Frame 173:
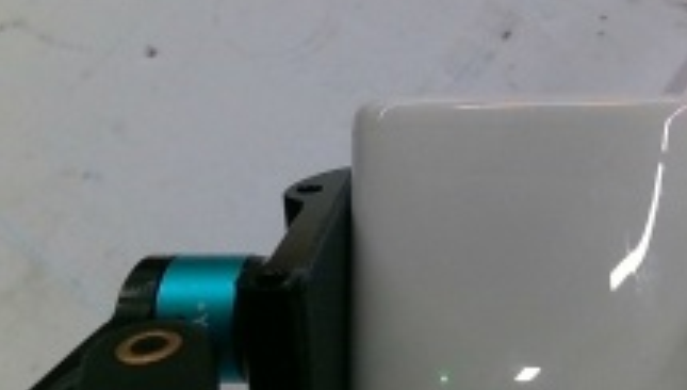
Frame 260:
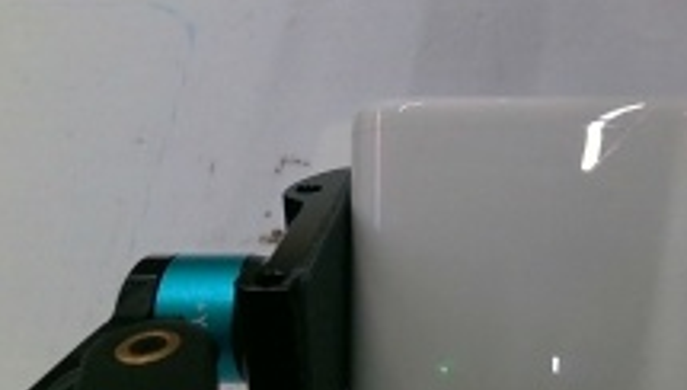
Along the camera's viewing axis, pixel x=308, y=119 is 30.3 centimeters out.
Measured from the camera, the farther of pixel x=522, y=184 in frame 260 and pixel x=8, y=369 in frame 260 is pixel x=8, y=369 in frame 260.
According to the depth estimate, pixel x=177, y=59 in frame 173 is 31.0 centimeters from the camera.
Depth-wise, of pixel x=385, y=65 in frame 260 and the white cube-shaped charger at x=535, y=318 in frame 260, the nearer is the white cube-shaped charger at x=535, y=318 in frame 260.
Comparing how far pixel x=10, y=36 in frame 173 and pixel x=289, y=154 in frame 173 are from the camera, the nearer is pixel x=289, y=154 in frame 173.
